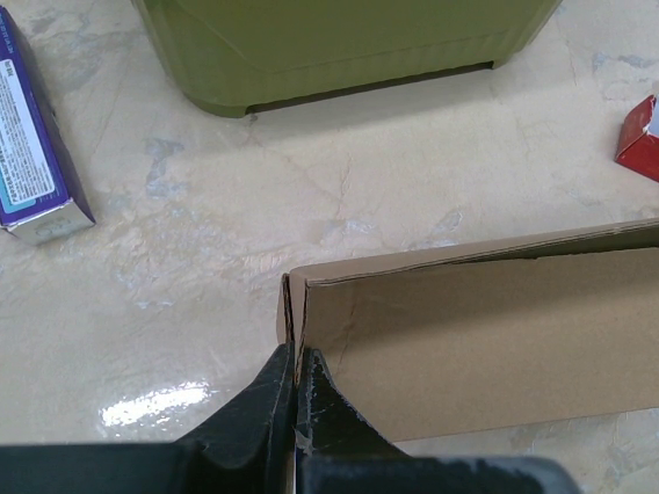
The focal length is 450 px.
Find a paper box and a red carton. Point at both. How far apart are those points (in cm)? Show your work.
Paper box: at (562, 325), depth ≈ 17.1 cm
Red carton: at (654, 138), depth ≈ 36.8 cm
Gap across the image ≈ 22.5 cm
Depth gap = 36.8 - 17.1 = 19.7 cm
Total distance = √(gap across the image² + depth gap²) = √(22.5² + 19.7²) = 29.9 cm
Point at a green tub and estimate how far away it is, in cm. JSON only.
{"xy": [237, 55], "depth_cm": 30.5}
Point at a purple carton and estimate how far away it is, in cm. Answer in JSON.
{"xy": [30, 171], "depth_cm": 31.3}
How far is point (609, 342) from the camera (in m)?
0.170
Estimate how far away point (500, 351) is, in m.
0.167
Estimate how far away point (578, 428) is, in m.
0.333
